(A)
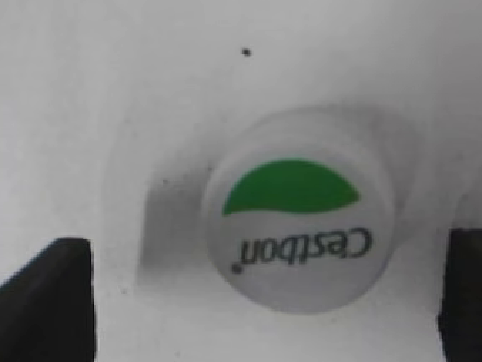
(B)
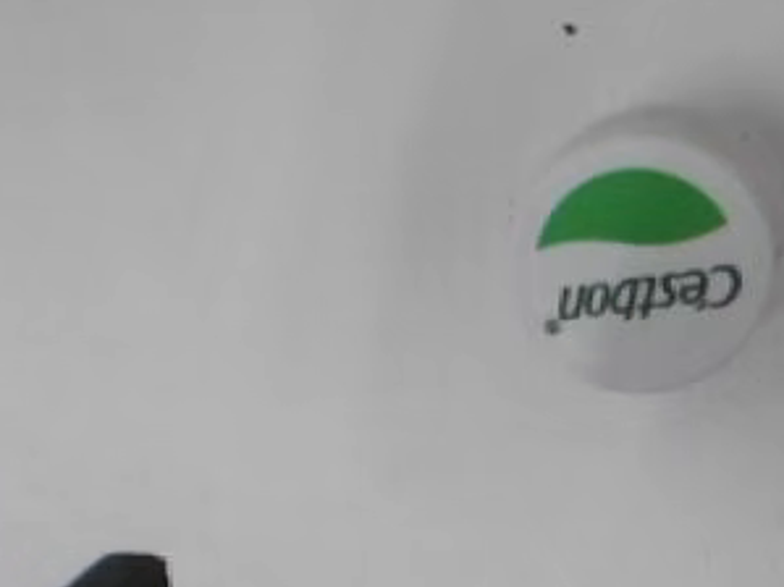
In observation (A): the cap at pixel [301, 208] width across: 3 cm
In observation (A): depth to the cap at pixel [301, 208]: 11 cm
